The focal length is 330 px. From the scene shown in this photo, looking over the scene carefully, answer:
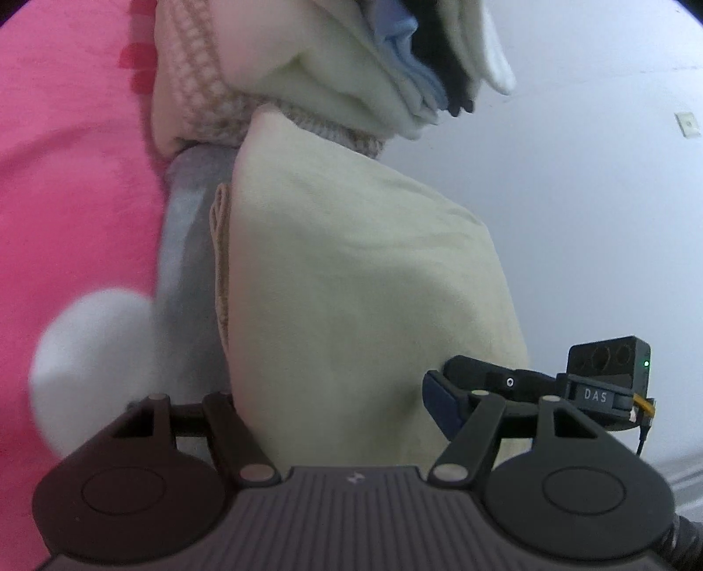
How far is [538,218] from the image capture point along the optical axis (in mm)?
820

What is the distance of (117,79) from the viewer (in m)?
0.175

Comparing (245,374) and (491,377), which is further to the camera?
(491,377)

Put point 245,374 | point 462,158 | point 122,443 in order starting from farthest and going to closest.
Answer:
point 462,158 > point 245,374 > point 122,443

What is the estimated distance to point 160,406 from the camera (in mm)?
84

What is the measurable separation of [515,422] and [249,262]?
10.4cm

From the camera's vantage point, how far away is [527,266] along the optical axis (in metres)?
0.843

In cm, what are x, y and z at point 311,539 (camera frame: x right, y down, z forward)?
(-0.7, 3.8, 4.5)

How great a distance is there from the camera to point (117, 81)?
0.175 metres

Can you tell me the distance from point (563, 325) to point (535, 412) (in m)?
0.875

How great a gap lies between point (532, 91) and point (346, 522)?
116.9 cm

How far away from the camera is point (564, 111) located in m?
0.734

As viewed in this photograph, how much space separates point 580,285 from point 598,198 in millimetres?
262

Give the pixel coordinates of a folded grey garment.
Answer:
[185,246]

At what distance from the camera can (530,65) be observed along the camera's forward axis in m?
0.759

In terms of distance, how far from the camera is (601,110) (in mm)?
666

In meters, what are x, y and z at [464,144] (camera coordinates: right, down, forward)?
(0.341, -0.513, 0.910)

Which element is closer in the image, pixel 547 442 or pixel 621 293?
pixel 547 442
